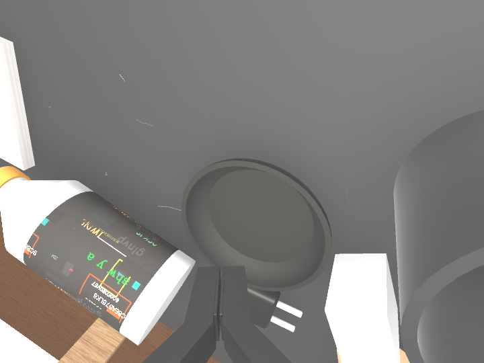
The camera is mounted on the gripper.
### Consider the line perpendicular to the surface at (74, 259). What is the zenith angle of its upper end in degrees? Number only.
42

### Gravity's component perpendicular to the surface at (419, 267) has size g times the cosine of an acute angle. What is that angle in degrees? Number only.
90

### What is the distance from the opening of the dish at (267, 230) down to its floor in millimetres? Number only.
14

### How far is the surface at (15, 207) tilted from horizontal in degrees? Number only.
55

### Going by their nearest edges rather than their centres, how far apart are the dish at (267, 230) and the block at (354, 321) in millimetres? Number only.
4

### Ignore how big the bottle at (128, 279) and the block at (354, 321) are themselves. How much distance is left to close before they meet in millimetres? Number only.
95

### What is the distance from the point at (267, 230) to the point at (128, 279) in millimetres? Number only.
93

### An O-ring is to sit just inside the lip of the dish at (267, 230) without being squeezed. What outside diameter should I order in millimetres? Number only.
88

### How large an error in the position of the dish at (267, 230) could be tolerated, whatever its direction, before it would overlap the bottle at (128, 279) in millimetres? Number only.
12

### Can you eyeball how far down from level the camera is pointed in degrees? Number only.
53

